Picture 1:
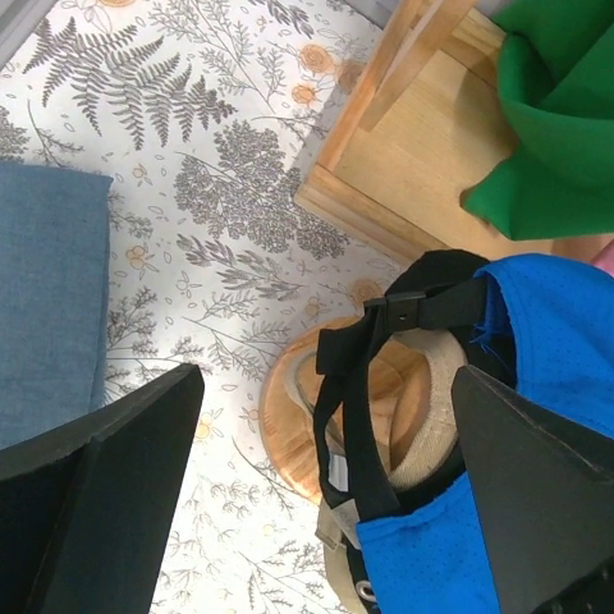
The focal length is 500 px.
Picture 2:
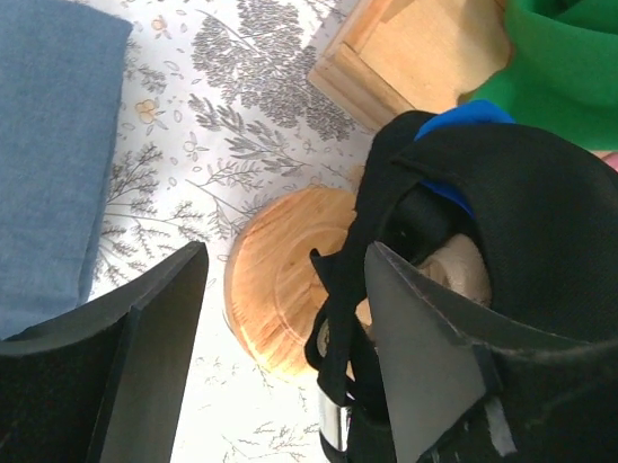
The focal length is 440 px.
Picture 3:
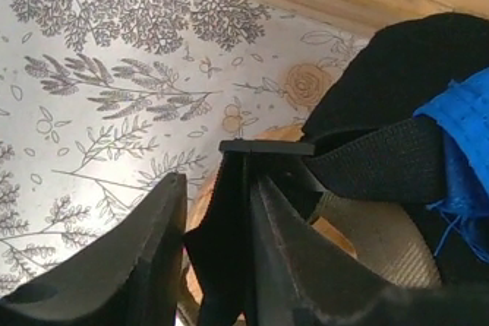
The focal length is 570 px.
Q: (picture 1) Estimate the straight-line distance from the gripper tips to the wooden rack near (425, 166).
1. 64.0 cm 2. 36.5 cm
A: 2
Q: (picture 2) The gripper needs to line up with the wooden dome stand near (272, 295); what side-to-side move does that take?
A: left by 1.4 cm
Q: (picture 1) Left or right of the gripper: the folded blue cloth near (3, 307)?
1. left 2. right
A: 1
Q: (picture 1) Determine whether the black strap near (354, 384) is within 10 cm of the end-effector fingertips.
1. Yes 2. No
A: 1
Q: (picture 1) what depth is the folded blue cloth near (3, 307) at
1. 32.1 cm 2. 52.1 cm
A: 1
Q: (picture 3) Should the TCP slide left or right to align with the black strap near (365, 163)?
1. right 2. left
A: 1
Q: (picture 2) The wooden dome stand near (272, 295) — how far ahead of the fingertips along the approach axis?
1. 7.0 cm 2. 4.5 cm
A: 1
